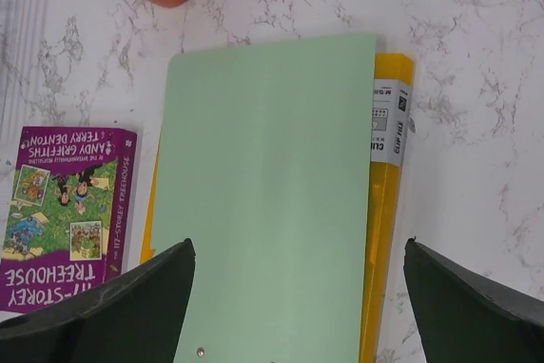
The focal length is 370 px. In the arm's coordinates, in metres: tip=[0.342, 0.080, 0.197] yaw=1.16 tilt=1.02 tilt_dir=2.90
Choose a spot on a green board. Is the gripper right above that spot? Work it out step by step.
Green board: pixel (264, 160)
Where the gripper would land: (350, 248)
Gap right in the image ≈ -0.077 m
Gap up in the image ≈ 0.080 m
Image right, in the arm's axes = (cos(yaw), sin(yaw)) = (cos(1.16), sin(1.16)) = (0.399, 0.917)
Image up, in the arm's axes = (-sin(yaw), cos(yaw)) = (-0.917, 0.399)
Move = gap right · image right + gap up · image up = -0.077 · (0.399, 0.917) + 0.080 · (-0.917, 0.399) = (-0.104, -0.039) m
New position = tip + move = (0.342, 0.080) + (-0.104, -0.039) = (0.238, 0.041) m
Distance to move = √((-0.104)² + (-0.039)²) = 0.111 m
Lined up (within 0.02 m)? 0.111 ≥ 0.02, so no
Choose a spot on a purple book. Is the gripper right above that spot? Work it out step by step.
Purple book: pixel (67, 226)
Where the gripper would land: (350, 248)
Gap right in the image ≈ -0.288 m
Gap up in the image ≈ 0.023 m
Image right, in the arm's axes = (cos(yaw), sin(yaw)) = (cos(1.16), sin(1.16)) = (0.399, 0.917)
Image up, in the arm's axes = (-sin(yaw), cos(yaw)) = (-0.917, 0.399)
Move = gap right · image right + gap up · image up = -0.288 · (0.399, 0.917) + 0.023 · (-0.917, 0.399) = (-0.136, -0.255) m
New position = tip + move = (0.342, 0.080) + (-0.136, -0.255) = (0.206, -0.175) m
Distance to move = √((-0.136)² + (-0.255)²) = 0.289 m
Lined up (within 0.02 m)? 0.289 ≥ 0.02, so no
